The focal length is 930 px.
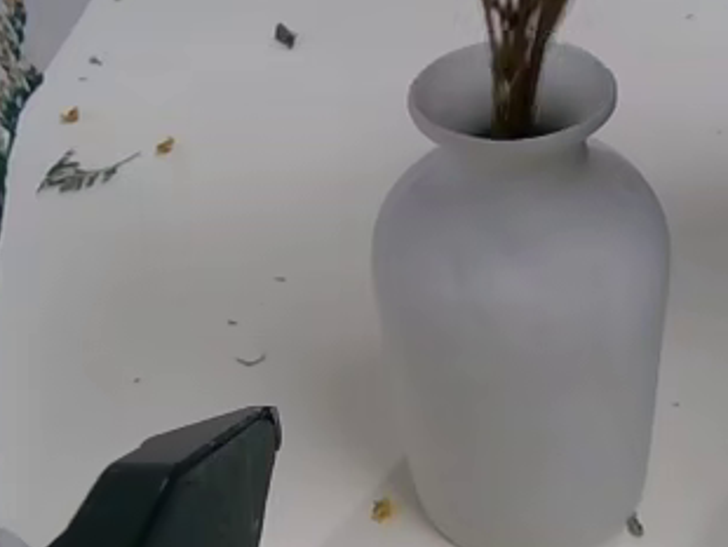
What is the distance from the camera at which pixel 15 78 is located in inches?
4.61

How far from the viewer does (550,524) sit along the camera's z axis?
252mm

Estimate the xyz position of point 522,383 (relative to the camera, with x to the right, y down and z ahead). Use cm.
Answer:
(3.8, 2.6, 21.8)

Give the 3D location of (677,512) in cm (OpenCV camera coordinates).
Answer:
(9.6, 7.3, 27.2)

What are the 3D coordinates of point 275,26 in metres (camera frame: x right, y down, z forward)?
(-0.049, -0.141, 0.567)

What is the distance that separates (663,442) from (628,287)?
3.95 inches

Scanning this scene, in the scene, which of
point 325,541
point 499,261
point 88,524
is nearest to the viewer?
point 88,524

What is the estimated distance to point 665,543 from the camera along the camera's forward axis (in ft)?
0.87

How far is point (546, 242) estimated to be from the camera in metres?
0.21

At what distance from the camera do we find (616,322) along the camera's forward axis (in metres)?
0.22

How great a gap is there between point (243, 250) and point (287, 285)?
0.03 m

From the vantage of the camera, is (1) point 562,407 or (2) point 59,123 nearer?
(1) point 562,407

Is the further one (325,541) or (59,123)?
(59,123)

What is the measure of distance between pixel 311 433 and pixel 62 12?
394mm

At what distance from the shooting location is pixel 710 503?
27.2 cm

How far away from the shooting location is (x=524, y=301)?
20.8 centimetres

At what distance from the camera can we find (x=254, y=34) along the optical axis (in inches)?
22.13

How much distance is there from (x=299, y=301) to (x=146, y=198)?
11.0 centimetres

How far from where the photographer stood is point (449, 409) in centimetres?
23.2

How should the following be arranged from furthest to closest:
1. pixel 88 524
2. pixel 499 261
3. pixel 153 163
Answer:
pixel 153 163
pixel 499 261
pixel 88 524

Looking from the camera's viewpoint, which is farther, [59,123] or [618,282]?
[59,123]

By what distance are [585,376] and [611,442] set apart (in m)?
0.03
